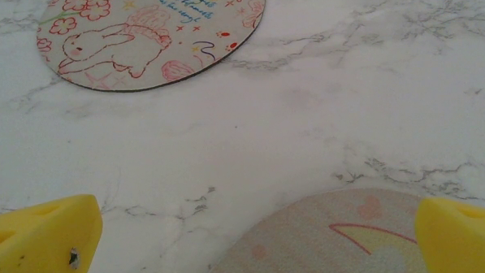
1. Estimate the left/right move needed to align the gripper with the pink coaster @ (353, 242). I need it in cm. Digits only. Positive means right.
+4.4
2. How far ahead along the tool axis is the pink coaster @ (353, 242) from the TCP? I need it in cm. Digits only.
3.4
